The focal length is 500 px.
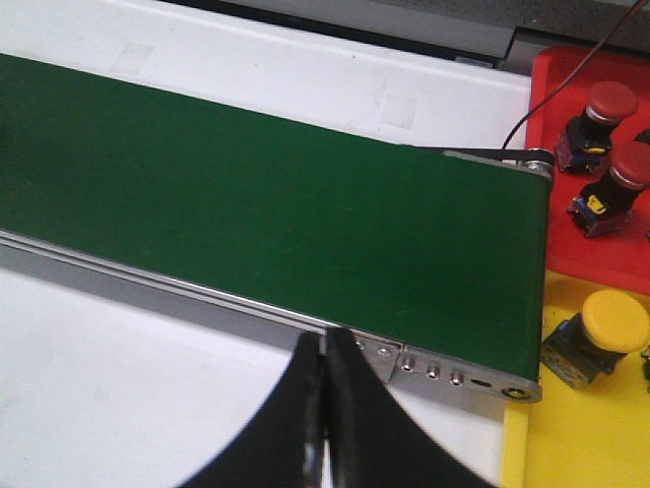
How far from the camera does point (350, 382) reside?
8.7 cm

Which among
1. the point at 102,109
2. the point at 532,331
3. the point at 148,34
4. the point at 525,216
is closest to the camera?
the point at 532,331

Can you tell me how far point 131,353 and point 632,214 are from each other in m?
0.410

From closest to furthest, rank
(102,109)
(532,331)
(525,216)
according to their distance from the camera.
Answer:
(532,331) → (525,216) → (102,109)

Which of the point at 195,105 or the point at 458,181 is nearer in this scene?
the point at 458,181

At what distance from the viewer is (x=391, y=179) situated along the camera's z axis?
13.89 inches

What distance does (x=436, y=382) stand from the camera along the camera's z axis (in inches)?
13.64

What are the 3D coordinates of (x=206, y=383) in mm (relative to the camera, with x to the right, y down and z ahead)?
(-79, 104, 345)

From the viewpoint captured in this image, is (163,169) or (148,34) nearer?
(163,169)

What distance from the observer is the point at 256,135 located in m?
0.372

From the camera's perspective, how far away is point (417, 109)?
48.7 cm

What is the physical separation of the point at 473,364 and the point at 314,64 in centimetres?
35.5

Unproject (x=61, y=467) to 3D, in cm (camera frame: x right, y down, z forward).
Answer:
(-16.3, 14.7, 31.7)

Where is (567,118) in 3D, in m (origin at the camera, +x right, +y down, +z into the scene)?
(0.233, -0.108, 0.479)

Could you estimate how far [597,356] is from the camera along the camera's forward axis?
308 millimetres

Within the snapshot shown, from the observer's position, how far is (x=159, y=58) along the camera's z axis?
0.524m

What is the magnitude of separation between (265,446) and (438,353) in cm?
23.2

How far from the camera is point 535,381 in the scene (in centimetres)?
27.9

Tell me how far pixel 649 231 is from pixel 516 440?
0.726 feet

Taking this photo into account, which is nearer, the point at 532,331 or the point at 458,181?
the point at 532,331

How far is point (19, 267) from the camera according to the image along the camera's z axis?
0.392 meters

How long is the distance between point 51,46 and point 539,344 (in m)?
0.544

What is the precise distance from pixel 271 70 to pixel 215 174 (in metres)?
0.207
